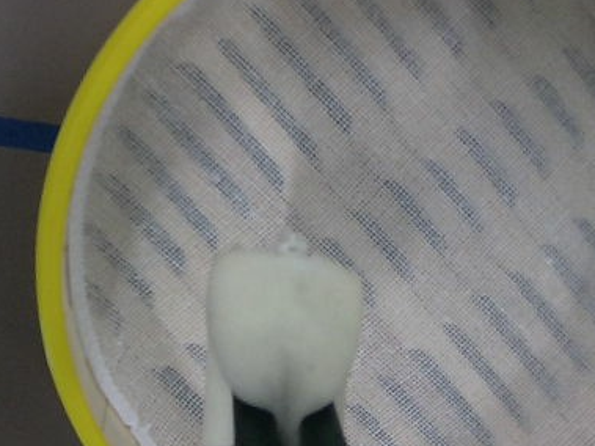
Do you know how far the fingertips are from the cream-white bun at (284, 313) (mm)?

28 millimetres

